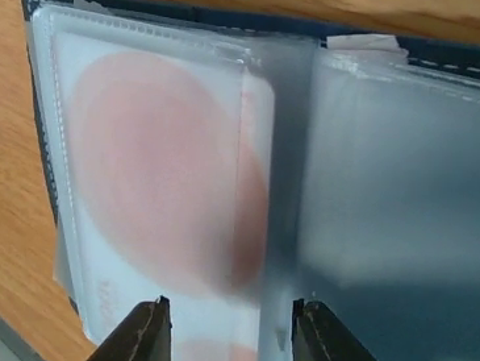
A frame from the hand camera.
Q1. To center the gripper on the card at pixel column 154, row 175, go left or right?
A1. From what I can see, left.

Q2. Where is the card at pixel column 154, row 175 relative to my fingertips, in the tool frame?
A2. It's 0.016 m to the left, 0.020 m up and 0.021 m forward in the gripper's frame.

